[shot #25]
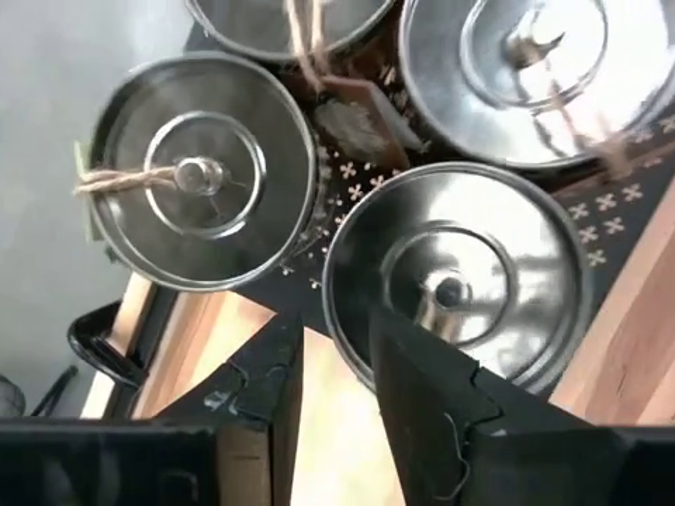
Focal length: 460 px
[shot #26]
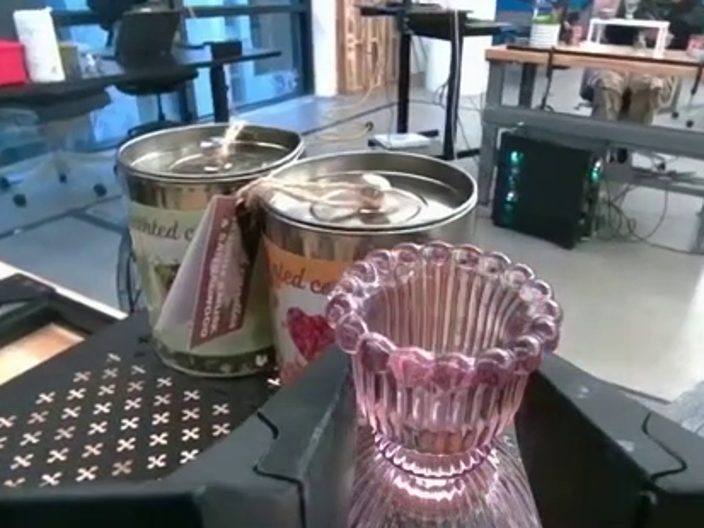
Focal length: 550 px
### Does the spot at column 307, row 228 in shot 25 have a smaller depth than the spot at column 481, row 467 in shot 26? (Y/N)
N

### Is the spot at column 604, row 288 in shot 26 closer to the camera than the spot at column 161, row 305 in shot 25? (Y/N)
N

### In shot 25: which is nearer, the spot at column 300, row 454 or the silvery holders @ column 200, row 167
the silvery holders @ column 200, row 167

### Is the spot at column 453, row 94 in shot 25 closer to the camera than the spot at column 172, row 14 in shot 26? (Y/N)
Y

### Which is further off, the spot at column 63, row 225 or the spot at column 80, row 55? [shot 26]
the spot at column 63, row 225

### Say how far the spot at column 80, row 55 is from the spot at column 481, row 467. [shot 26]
2485 mm

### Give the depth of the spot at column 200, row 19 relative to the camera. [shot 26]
4037 mm

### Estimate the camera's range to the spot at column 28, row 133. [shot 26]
3218 mm

